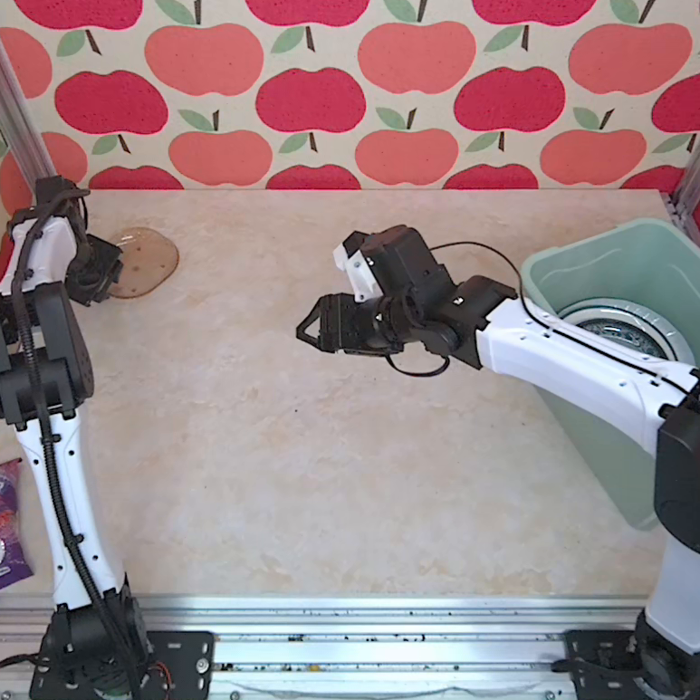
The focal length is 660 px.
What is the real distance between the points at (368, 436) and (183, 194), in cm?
58.7
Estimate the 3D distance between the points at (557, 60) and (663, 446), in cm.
75.9
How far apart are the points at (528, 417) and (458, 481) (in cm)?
14.5
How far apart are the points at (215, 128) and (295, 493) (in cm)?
62.8
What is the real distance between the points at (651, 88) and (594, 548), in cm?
72.7
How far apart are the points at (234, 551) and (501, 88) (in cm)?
81.7
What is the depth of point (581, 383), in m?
0.55
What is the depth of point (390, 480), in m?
0.90
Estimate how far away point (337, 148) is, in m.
1.19
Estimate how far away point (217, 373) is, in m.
1.00
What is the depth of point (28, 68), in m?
1.06
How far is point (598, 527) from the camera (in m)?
0.86
